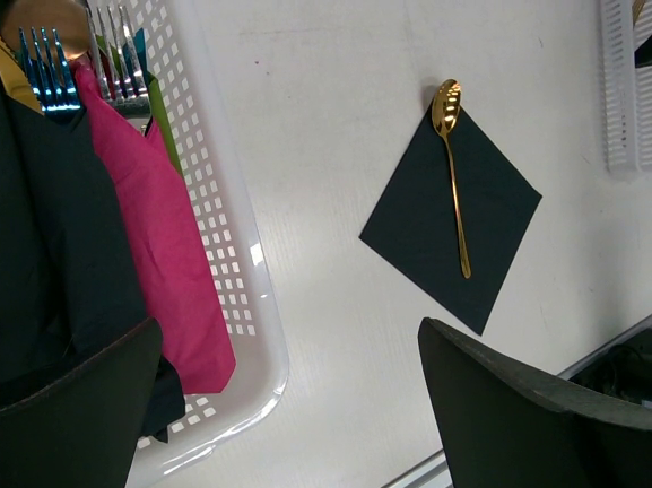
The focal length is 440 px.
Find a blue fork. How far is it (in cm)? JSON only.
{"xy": [53, 85], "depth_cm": 23.6}
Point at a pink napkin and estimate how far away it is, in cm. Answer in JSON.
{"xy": [166, 243], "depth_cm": 27.0}
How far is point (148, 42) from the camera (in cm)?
27.3
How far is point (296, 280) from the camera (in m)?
0.396
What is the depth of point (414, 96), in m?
0.451
